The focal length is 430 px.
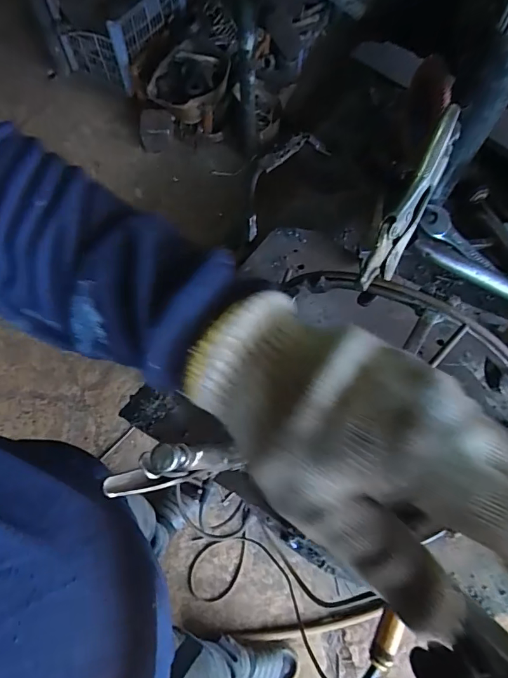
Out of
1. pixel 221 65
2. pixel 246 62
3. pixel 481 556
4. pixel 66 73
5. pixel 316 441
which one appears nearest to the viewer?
pixel 316 441

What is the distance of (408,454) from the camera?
15.4 cm

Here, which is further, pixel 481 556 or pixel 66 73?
pixel 66 73

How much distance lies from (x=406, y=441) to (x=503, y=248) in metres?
0.42

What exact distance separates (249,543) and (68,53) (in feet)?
5.99

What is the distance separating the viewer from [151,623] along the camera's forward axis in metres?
0.29

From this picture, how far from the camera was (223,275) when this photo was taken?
19.8cm

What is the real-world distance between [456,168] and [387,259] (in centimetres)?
18.2

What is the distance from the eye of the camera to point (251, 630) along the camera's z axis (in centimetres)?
105.5

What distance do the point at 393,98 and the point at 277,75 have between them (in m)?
1.23

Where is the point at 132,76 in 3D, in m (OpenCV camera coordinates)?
(-0.432, -0.931, 1.527)

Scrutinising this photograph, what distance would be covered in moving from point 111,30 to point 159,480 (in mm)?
1704

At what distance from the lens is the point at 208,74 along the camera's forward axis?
148.6 centimetres

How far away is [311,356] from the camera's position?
0.18m

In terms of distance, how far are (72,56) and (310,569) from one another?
1.93 metres

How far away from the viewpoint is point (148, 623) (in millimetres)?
283

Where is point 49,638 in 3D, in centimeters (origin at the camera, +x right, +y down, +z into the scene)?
(-9.7, 14.3, 20.6)

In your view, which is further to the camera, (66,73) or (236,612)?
(66,73)

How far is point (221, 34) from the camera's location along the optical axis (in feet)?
5.31

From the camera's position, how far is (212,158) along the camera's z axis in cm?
160.5

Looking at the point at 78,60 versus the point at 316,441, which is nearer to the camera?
the point at 316,441

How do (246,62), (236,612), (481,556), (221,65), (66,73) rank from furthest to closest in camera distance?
(66,73)
(221,65)
(246,62)
(236,612)
(481,556)

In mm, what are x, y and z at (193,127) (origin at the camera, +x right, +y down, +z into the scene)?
(-220, -766, 1561)
